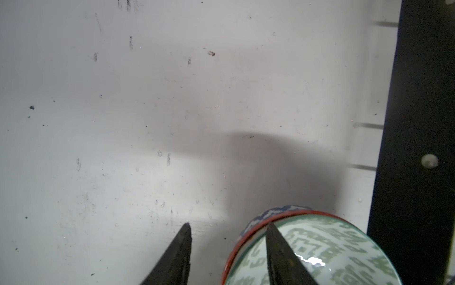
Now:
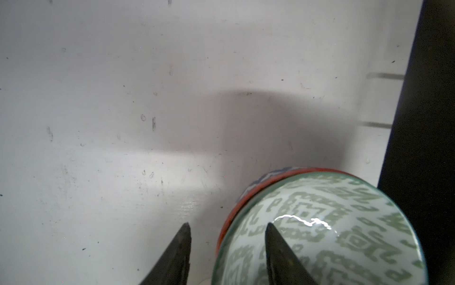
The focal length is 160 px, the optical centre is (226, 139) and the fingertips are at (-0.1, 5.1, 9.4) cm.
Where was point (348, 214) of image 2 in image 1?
[342, 253]
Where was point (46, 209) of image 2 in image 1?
[64, 232]
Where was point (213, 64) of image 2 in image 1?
[222, 111]
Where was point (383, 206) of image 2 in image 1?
[371, 249]
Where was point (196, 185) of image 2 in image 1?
[202, 216]
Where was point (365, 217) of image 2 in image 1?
[356, 257]
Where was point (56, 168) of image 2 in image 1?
[79, 194]
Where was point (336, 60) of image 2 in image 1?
[326, 111]
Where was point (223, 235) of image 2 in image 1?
[229, 266]
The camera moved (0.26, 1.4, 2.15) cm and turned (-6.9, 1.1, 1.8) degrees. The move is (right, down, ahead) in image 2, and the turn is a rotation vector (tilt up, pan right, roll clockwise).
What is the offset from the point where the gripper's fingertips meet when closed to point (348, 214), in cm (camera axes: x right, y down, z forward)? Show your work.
Match in image 1: (342, 253)
Lens distortion: small
With the camera's turn undone = (342, 253) rotated by (6.9, -1.1, -1.8) degrees = (332, 222)
Disparity in x = 332 - 348 = -16 px
Pixels from centre = 332 - 226 = 106 px
Depth = (focal length * move right - pixels from centre * move ahead) / disparity = (160 * 0.26 - 106 * 2.15) / (-16) = (41.6 - 227.9) / (-16) = -186.3 / (-16) = 11.6 cm
Right of the camera ≈ 8.9 cm
Down from the camera ≈ 5.1 cm
Offset = (right, down, depth) - fingertips = (8.9, 5.1, 11.6) - (-0.1, 5.1, 9.4) = (9.0, 0.0, 2.2) cm
Between the fingers? no
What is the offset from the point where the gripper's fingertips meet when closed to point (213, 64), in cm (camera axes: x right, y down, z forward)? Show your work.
Match in image 1: (222, 111)
Lens distortion: small, but non-square pixels can throw off triangulation
Depth by eye ≈ 13.4 cm
Right of the camera ≈ -1.1 cm
Down from the camera ≈ -5.8 cm
Offset = (right, down, depth) - fingertips = (-1.1, -5.8, 13.4) - (-0.1, 5.1, 9.4) = (-1.0, -10.9, 4.0) cm
Between the fingers? no
